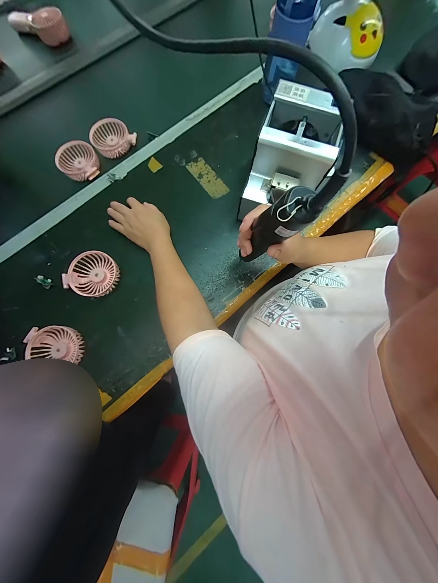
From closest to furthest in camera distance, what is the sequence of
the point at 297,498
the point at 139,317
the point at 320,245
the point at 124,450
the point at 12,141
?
the point at 297,498 → the point at 320,245 → the point at 139,317 → the point at 124,450 → the point at 12,141

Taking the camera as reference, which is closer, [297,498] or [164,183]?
[297,498]

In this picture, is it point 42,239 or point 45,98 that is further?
point 45,98

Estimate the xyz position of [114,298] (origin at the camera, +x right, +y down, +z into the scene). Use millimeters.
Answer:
(-212, 15, 390)

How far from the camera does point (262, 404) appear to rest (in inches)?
7.34

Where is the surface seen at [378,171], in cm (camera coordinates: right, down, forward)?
(37.5, -28.4, 45.2)

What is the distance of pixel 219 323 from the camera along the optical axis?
0.390 m

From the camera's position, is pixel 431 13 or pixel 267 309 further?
pixel 431 13

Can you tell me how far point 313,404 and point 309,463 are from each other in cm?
4.2

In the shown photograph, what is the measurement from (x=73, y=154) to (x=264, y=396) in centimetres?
63.5

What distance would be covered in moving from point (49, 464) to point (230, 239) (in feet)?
1.515

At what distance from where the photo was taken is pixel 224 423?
181 mm

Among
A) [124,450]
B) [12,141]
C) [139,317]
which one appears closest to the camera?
[139,317]

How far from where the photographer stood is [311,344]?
22.6 centimetres

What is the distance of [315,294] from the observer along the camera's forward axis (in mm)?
278

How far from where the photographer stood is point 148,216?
0.378m

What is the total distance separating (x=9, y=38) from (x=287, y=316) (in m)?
1.086

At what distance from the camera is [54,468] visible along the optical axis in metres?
0.265

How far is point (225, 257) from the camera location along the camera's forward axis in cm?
41.4

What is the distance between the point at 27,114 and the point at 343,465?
971mm

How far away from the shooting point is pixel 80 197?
0.430 metres

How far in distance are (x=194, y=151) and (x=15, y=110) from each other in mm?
531

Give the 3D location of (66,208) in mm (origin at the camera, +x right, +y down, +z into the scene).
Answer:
(-335, -182, 420)
